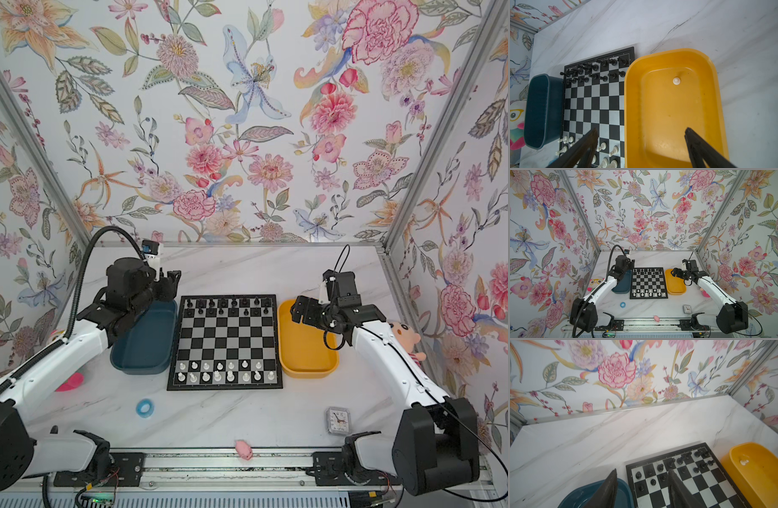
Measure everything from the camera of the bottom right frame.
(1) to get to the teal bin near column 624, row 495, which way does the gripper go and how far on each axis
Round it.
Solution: 2 in left, 8 in down, 4 in forward
